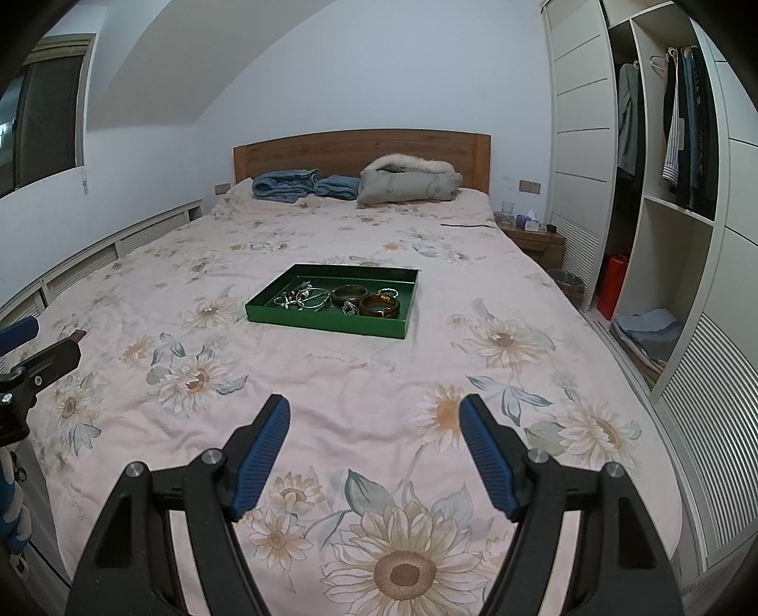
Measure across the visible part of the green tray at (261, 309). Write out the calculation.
Real size ~ 30.4 cm
Edge pixels: (262, 290), (412, 304)
Apparent size = sqrt((412 - 262)**2 + (304 - 290)**2) = 151 px
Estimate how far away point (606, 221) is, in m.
1.044
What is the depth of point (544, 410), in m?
0.300
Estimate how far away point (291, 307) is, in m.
0.552
